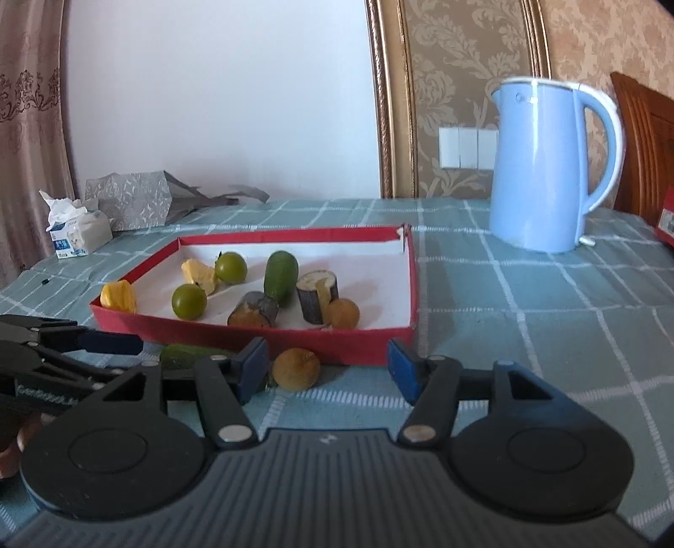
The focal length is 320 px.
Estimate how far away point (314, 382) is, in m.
0.198
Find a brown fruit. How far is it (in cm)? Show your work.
Position in the image: (296, 368)
Endpoints: (288, 391), (303, 348)
Apparent span = sqrt((303 - 288)^2 + (391 - 348)^2) = 46 px
Physical span: about 3.0 cm
Distance = focal length * physical span / apparent span = 320 * 3.0 / 46 = 20.9 cm
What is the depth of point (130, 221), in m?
0.594
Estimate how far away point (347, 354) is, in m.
0.209
